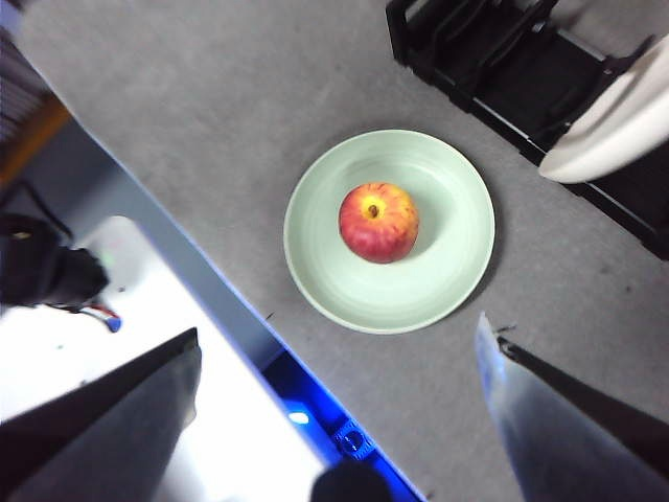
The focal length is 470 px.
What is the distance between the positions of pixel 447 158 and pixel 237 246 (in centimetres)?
23.1

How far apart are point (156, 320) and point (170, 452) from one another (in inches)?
16.19

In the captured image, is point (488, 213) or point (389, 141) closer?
point (488, 213)

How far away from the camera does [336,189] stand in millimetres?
478

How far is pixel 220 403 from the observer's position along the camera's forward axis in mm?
461

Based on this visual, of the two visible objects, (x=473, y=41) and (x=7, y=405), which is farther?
(x=7, y=405)

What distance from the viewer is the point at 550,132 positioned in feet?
1.38

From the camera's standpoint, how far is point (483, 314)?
42.8cm

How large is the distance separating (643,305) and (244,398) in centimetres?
36.8

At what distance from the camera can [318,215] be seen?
473mm

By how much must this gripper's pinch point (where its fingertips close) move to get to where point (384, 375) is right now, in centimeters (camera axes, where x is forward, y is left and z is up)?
(30.2, -3.8, -9.1)

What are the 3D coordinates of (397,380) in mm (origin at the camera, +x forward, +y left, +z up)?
(432, -50, -120)

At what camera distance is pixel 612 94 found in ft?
1.13

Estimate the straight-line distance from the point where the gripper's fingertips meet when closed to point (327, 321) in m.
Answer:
0.33

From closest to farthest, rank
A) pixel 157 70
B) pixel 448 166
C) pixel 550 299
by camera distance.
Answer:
pixel 550 299 < pixel 448 166 < pixel 157 70

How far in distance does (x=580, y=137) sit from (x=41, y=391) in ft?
1.85

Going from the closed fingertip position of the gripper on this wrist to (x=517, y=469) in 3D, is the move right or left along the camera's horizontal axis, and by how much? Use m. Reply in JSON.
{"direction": "right", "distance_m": 0.041}

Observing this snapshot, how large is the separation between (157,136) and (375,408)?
386 mm

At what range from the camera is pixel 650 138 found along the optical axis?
281 millimetres

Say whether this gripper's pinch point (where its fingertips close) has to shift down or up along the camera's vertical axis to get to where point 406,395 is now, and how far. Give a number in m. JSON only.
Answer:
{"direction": "down", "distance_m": 0.107}

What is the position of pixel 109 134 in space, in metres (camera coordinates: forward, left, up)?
(0.561, 0.276, 0.136)

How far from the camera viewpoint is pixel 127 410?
0.09m

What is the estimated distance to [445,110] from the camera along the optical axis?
479mm

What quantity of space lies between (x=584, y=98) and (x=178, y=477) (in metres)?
0.53

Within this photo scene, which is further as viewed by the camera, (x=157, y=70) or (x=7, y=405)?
(x=157, y=70)

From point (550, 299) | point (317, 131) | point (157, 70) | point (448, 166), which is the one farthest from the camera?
point (157, 70)

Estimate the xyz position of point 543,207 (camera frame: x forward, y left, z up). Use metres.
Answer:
(0.438, -0.186, 0.039)
